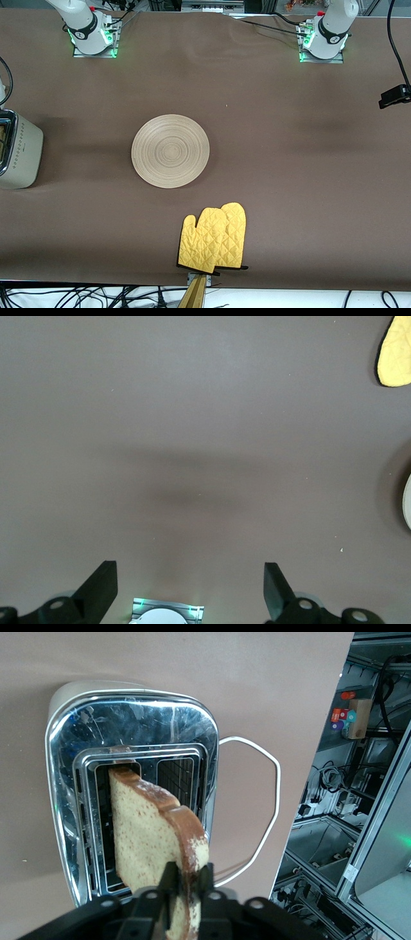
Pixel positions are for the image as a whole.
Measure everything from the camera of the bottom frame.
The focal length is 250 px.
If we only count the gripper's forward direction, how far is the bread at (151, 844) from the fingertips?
18 mm forward.

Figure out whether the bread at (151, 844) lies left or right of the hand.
Left, as far as I can tell.

